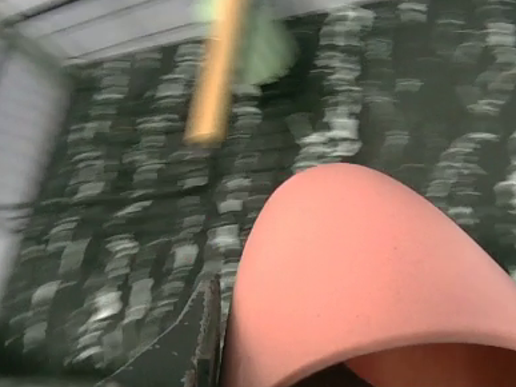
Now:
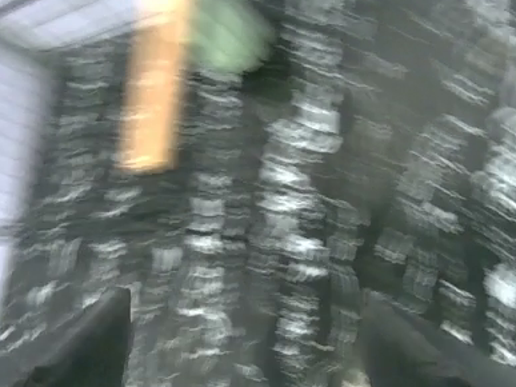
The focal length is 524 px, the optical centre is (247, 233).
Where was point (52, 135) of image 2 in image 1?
[62, 141]
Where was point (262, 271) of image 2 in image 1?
hidden
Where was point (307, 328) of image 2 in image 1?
hidden
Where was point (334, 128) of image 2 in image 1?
[352, 134]
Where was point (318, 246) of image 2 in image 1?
hidden
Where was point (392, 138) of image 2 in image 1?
[409, 142]
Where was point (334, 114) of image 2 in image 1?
[351, 121]
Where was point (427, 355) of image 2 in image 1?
on the gripper
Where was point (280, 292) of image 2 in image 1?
hidden
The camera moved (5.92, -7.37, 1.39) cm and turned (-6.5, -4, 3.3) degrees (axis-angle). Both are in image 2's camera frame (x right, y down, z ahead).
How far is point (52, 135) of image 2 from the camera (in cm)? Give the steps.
Match in image 1: (62, 141)
Lens distortion: small
With the camera's turn undone = (62, 141) rotated by (6.5, 4, -3.3) degrees = (91, 91)
Parallax in y = 91 - 135 = -44 px
Pixels from centre = 91 - 233 = -142 px
Depth = (focal length × move down - pixels from centre × move ahead) / parallax = (524 × (-7.37) - (-142) × 1.39) / (-44) = (-3861.88 - (-197.38)) / (-44) = -3664.5 / (-44) = 83.3 cm
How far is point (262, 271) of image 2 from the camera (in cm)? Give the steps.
Match in image 1: hidden, so can't triangulate
Depth ≈ 55.3 cm
